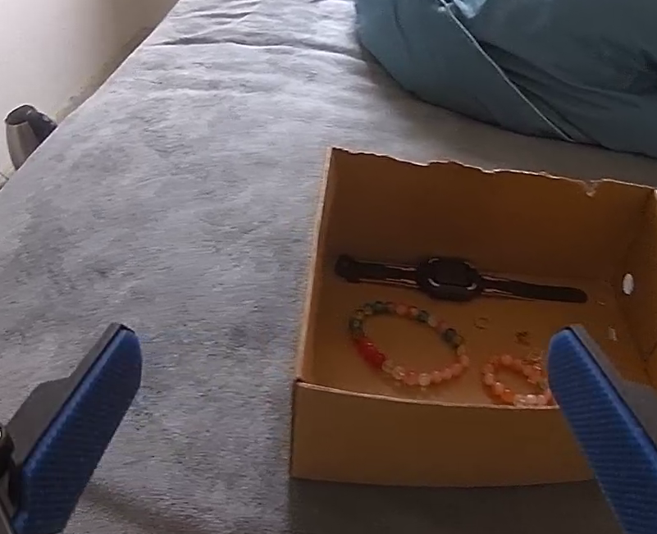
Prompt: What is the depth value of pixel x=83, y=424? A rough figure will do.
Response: Close to 0.09m.

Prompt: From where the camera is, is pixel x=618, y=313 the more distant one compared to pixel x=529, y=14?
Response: nope

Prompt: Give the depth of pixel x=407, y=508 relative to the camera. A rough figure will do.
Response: The depth is 0.29m.

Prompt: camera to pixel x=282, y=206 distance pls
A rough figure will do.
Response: The camera is 0.48m from pixel x=282, y=206.

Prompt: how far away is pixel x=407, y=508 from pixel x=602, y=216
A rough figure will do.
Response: 0.29m or so.

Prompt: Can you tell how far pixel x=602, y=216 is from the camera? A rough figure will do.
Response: Around 0.40m.

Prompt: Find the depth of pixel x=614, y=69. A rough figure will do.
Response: I'd say 0.55m.

